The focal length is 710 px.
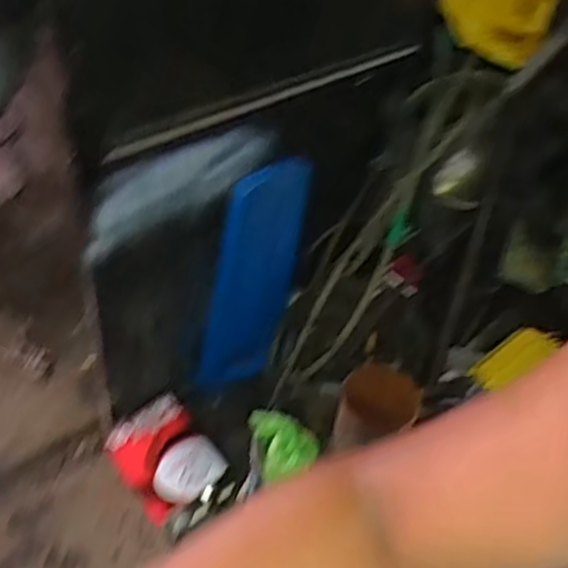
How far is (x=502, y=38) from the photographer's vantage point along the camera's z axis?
1.38 metres

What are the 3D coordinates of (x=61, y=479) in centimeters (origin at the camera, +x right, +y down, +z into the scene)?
(-49.0, 43.2, 156.9)

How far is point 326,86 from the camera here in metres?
1.33

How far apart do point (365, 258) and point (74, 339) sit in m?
0.81

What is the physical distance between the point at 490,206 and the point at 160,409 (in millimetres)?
845

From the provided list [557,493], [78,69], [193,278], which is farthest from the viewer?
[193,278]

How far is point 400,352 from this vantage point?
5.514ft

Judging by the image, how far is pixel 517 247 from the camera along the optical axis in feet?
4.44

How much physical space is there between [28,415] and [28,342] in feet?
0.72

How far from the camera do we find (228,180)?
1323mm

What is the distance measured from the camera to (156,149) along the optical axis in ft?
3.84

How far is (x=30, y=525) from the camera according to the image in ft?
4.98

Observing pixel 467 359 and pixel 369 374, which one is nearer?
pixel 369 374

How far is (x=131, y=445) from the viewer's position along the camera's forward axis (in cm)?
151.3

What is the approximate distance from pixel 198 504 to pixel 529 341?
0.76m

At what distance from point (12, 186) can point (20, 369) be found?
2.765 ft

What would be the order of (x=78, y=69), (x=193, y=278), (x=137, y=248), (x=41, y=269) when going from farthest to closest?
(x=41, y=269), (x=193, y=278), (x=137, y=248), (x=78, y=69)

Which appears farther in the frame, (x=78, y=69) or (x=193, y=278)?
(x=193, y=278)

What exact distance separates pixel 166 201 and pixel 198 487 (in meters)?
0.61

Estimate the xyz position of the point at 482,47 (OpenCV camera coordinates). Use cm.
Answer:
(42.1, -50.2, 150.0)

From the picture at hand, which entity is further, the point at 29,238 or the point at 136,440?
the point at 29,238

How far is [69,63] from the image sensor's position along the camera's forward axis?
1.08 m

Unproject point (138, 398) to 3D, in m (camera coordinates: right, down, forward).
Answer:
(-0.326, 0.258, 1.594)
